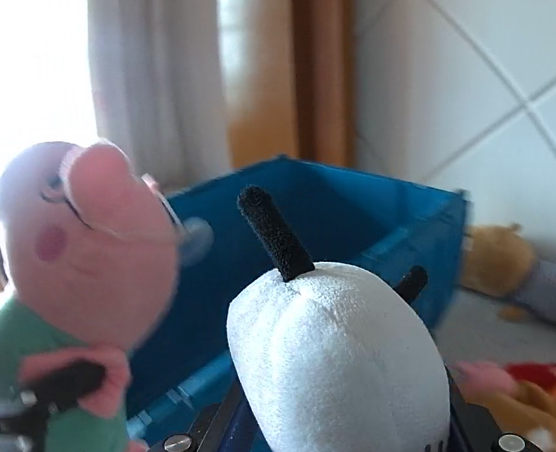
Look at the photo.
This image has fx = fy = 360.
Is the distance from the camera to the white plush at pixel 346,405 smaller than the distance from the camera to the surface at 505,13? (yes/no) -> Yes
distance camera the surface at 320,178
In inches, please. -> About 28.4 in
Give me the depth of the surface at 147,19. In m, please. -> About 1.327 m
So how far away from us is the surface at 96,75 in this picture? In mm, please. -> About 1212 mm
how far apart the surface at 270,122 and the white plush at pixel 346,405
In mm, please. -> About 978 mm
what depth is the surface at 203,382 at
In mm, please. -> About 229 mm
